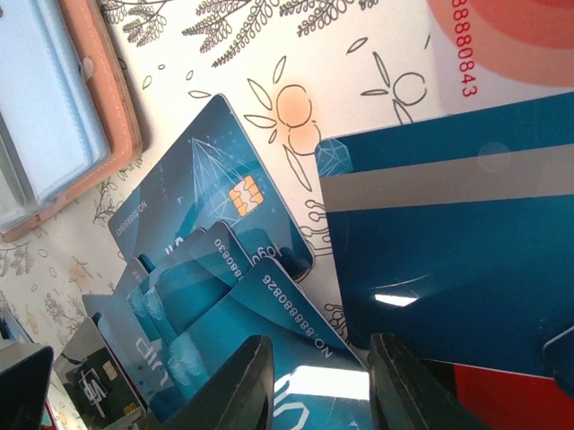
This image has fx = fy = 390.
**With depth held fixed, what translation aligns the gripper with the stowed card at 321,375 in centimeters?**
0 centimetres left, 1 centimetre down

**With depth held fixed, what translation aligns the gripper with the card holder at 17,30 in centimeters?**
11 centimetres left, 7 centimetres up

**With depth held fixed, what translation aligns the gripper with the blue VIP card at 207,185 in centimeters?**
4 centimetres left, 3 centimetres up

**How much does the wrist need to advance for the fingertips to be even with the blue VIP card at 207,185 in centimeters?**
4 centimetres

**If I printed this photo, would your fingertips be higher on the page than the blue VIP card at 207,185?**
no

